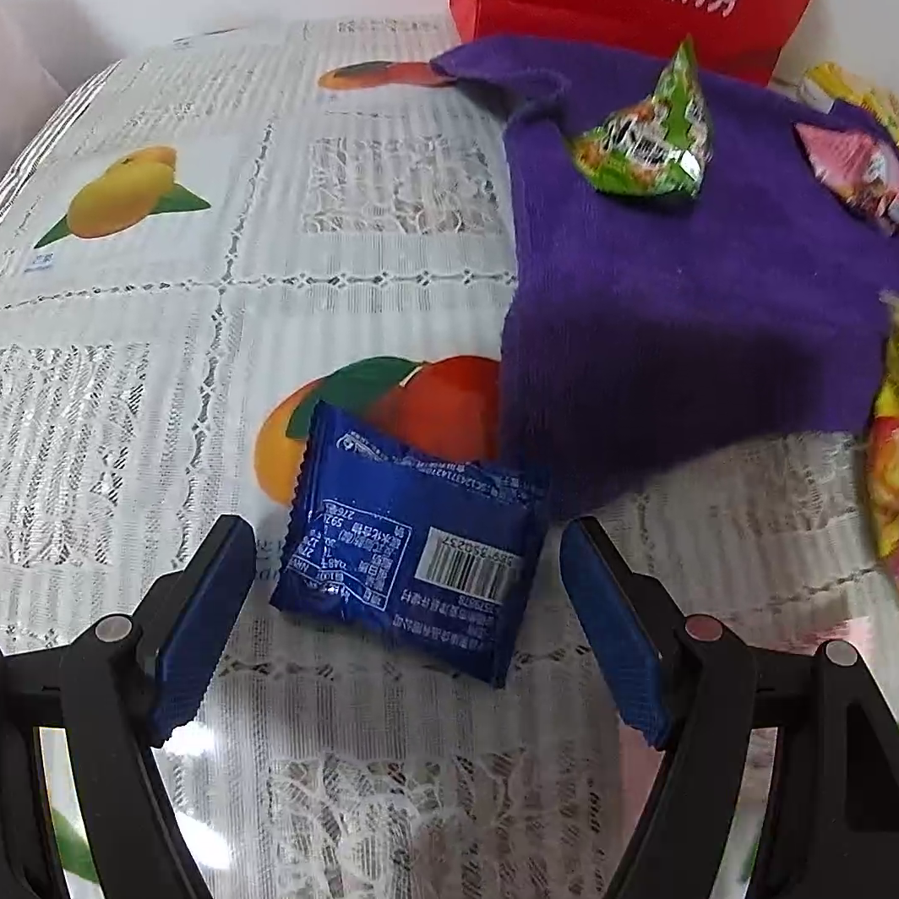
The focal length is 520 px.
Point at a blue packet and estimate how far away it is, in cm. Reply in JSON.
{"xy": [414, 547], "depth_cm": 11.1}
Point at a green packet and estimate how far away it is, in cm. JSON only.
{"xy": [653, 147], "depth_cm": 17.5}
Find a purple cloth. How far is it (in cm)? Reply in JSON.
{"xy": [662, 338], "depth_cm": 11.7}
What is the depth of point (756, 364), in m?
0.119
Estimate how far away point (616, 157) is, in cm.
18.3
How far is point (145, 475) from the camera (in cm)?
13.3
